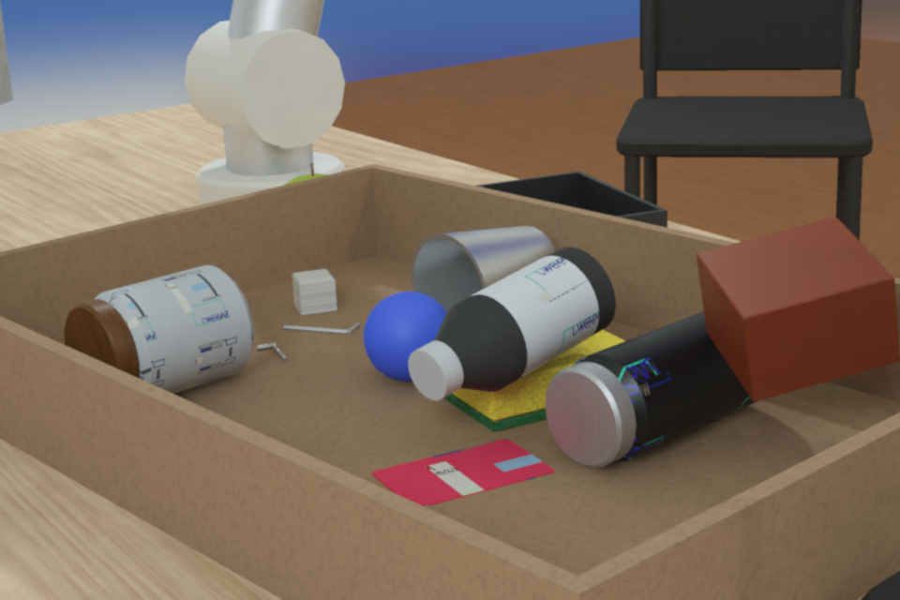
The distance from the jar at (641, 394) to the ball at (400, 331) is 185 mm.
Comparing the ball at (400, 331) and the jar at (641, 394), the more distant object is the ball.
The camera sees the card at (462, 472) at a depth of 837 mm.
